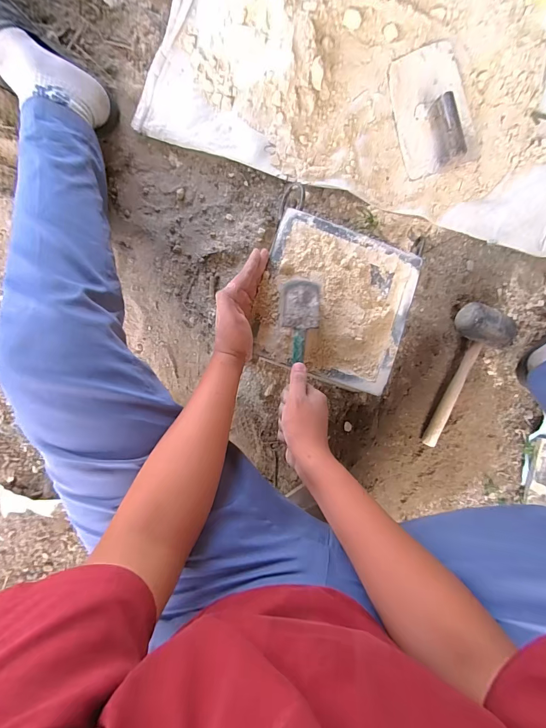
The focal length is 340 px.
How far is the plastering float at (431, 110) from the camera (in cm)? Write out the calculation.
Edge pixels: (414, 50), (444, 168)
Physical size ≈ 22.8 cm
Size in the image = √((444 - 414)² + (168 - 50)²) = 122 px
Depth = focal length · physical size / size in the image = 340 · 22.8 / 122 = 63.5 cm
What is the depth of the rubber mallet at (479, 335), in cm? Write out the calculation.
Edge pixels: (513, 320), (421, 442)
Physical size ≈ 30.5 cm
Size in the image = √((513 - 421)² + (442 - 320)²) = 153 px
Depth = focal length · physical size / size in the image = 340 · 30.5 / 153 = 67.8 cm
